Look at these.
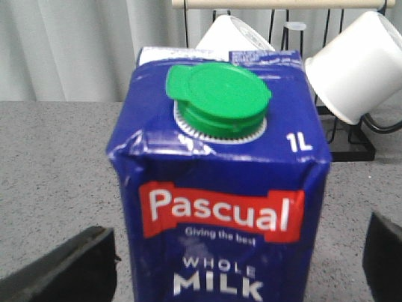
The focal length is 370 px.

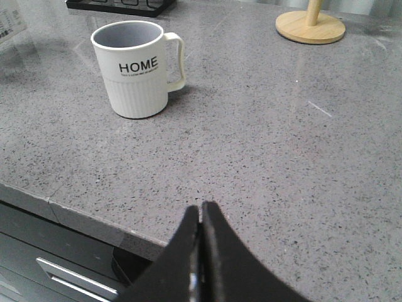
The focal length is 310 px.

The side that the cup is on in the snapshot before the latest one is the right.
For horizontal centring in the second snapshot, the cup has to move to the right.
